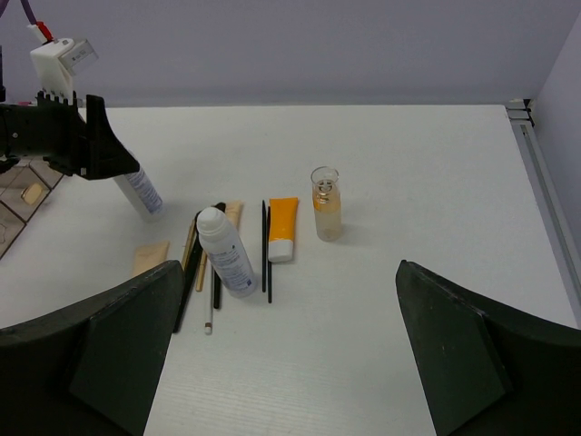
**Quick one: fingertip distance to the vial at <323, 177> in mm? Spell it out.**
Three hundred three millimetres

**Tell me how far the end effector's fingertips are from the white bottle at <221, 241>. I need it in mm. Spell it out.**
Two hundred forty-two millimetres

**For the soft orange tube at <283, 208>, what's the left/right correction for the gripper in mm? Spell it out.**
Left eight millimetres

